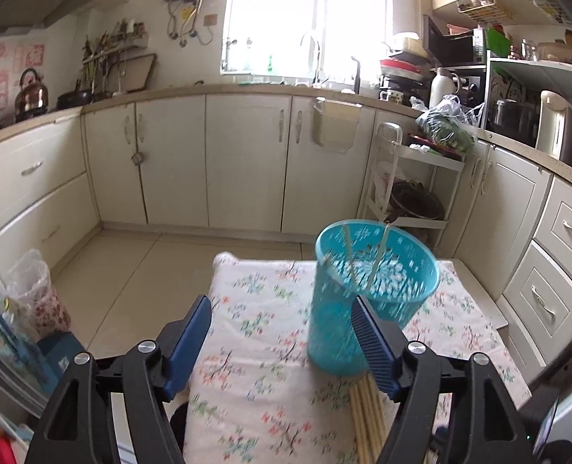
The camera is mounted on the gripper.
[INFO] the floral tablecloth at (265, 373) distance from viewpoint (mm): 254
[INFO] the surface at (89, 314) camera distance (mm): 697
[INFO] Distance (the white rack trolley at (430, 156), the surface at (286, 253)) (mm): 787
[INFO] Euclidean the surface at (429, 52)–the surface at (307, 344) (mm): 1515
